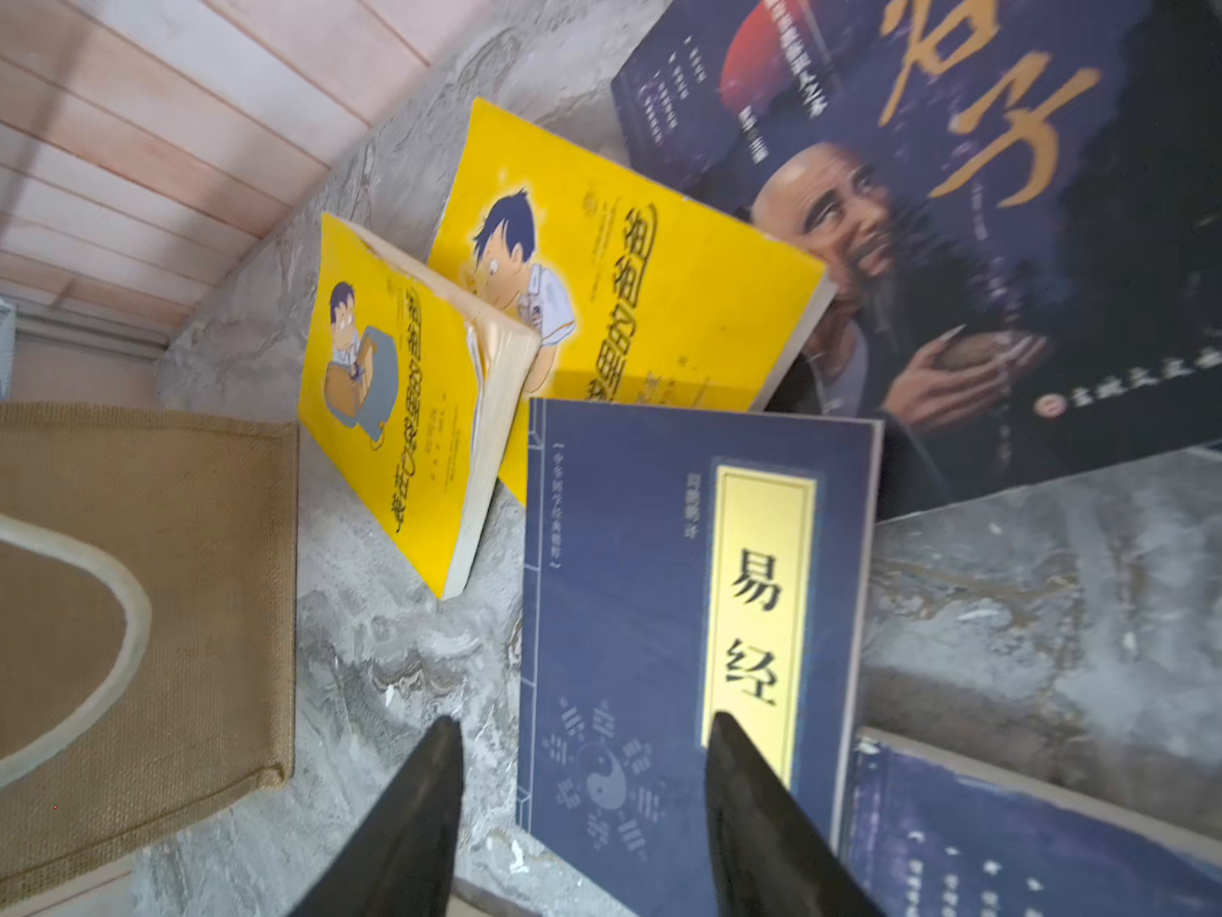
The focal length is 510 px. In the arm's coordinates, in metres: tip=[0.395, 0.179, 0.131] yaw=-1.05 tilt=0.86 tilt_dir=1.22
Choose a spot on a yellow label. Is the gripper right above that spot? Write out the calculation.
Yellow label: at (759, 620)
Going straight down, the gripper lands at: (755, 659)
Gap right in the picture: about 0.002 m
Gap up in the picture: about 0.012 m
Picture right, in the arm's axes = (cos(yaw), sin(yaw)) = (cos(-1.05), sin(-1.05)) = (0.498, -0.867)
Picture up, in the arm's axes = (-sin(yaw), cos(yaw)) = (0.867, 0.498)
Move = gap right * picture right + gap up * picture up = 0.002 * (0.498, -0.867) + 0.012 * (0.867, 0.498) = (0.011, 0.004) m
Goal = tip + move = (0.395, 0.179) + (0.011, 0.004) = (0.406, 0.183) m
Distance to move = sqrt(0.011^2 + 0.004^2) = 0.012 m
Lined up (within 0.02 m)? 0.012 < 0.02, so yes
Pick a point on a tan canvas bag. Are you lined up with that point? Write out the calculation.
Tan canvas bag: at (82, 595)
Going straight down, the gripper lands at: (755, 659)
Gap right in the picture: about -0.362 m
Gap up in the picture: about 0.002 m
Picture right, in the arm's axes = (cos(yaw), sin(yaw)) = (cos(-1.05), sin(-1.05)) = (0.498, -0.867)
Picture up, in the arm's axes = (-sin(yaw), cos(yaw)) = (0.867, 0.498)
Move = gap right * picture right + gap up * picture up = -0.362 * (0.498, -0.867) + 0.002 * (0.867, 0.498) = (-0.179, 0.315) m
Goal = tip + move = (0.395, 0.179) + (-0.179, 0.315) = (0.216, 0.494) m
Distance to move = sqrt((-0.179)^2 + 0.315^2) = 0.362 m
Lined up (within 0.02 m)? 0.362 >= 0.02, so no
